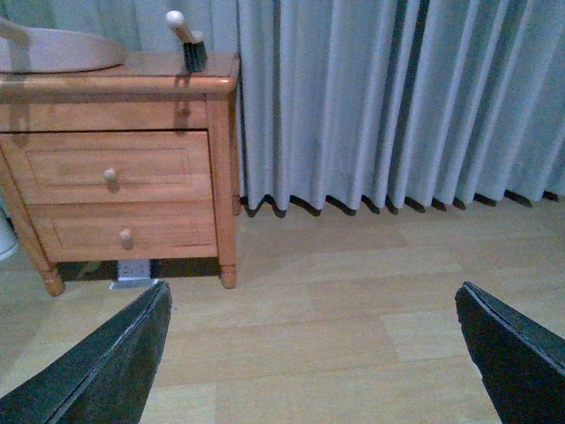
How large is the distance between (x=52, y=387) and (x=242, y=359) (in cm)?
72.6

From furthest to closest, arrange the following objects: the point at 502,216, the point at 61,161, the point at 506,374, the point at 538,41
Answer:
the point at 502,216
the point at 538,41
the point at 61,161
the point at 506,374

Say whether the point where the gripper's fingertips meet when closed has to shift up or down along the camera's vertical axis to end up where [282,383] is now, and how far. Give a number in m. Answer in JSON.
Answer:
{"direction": "down", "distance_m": 0.309}

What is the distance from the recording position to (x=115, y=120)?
654 mm

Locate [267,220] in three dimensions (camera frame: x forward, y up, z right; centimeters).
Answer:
(118.7, -1.3, -5.2)

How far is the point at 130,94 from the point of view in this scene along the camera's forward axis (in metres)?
0.635

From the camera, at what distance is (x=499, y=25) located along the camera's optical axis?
872 mm

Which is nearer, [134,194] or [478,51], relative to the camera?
[134,194]

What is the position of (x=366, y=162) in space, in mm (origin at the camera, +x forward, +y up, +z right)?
(1053, 163, 253)

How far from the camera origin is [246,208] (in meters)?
1.231

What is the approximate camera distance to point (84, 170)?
2.275 ft

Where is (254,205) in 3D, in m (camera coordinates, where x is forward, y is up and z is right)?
(1.096, 0.034, -0.086)

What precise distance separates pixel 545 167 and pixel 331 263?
29.00 inches

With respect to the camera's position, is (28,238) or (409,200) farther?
(409,200)

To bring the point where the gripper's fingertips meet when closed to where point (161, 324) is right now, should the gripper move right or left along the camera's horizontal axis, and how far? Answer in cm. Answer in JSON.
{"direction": "left", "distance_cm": 4.0}

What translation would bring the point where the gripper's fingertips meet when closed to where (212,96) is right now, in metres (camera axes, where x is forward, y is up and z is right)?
(0.550, 0.245, -0.138)

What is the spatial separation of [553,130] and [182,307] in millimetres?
1159

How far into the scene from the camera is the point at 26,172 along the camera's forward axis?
0.684 meters

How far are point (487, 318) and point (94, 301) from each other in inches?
36.03

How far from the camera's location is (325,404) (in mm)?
660

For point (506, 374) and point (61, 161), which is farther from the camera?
point (61, 161)

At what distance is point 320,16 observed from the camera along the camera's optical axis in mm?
873

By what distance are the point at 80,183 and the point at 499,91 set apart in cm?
108.0

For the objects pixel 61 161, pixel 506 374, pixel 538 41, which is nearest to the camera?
pixel 506 374

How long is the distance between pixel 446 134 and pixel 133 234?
34.57 inches

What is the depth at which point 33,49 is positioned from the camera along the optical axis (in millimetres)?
613

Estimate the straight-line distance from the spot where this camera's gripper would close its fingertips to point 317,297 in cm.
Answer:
82.5
